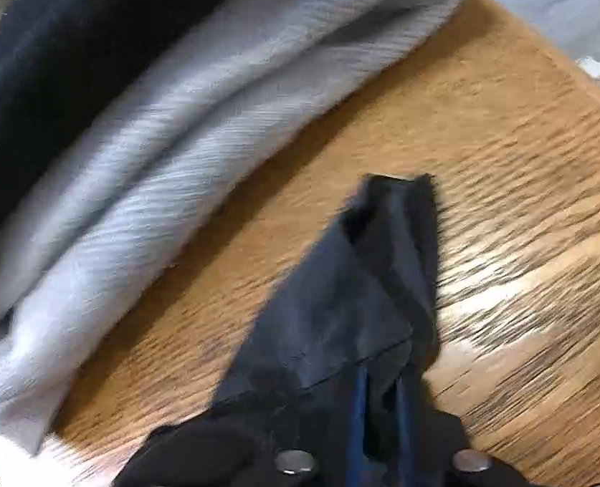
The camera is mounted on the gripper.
Camera distance of the spot at column 164, row 30?
A) 6 cm
B) 9 cm
C) 14 cm
C
What's nearer the camera in this picture, the spot at column 99, row 117 or the spot at column 334, row 317?
A) the spot at column 99, row 117
B) the spot at column 334, row 317
B
What depth does the camera see the spot at column 348, row 39 at?
A) 37 cm
B) 10 cm
C) 15 cm
D) 24 cm
C
Tell me: the spot at column 45, row 150 or the spot at column 531, row 359, which is nearer the camera?
A) the spot at column 45, row 150
B) the spot at column 531, row 359
B
Please compute the straight-line distance between the spot at column 164, row 30 and the spot at column 45, row 150.
A) 6 cm
B) 12 cm
A
Along the viewing direction, how far away is the spot at column 233, row 54?
A) 14 cm
B) 24 cm
A
What is the true 3D distance from the spot at column 531, row 359 to the spot at column 99, row 117?
A) 10 cm
B) 17 cm
B
